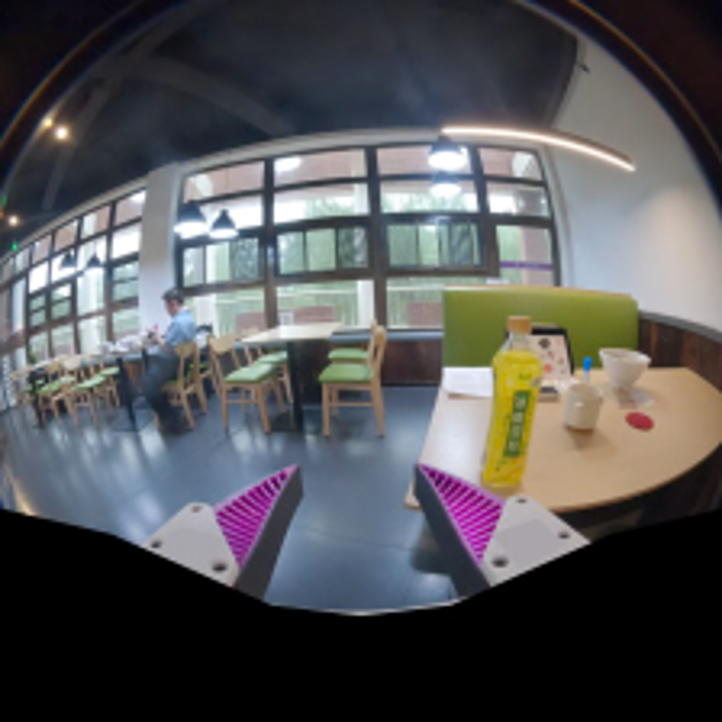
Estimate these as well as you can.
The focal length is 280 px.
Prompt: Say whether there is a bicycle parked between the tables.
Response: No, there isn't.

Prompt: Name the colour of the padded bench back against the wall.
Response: Green

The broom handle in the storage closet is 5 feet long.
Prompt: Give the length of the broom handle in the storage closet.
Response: 5 feet

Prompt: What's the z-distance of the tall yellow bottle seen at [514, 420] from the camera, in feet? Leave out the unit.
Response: 1.0

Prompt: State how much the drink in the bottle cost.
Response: The photo doesn't show what the drink cost, so I can't tell.

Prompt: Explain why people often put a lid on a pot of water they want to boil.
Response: A lid traps heat and steam, so the water boils faster.

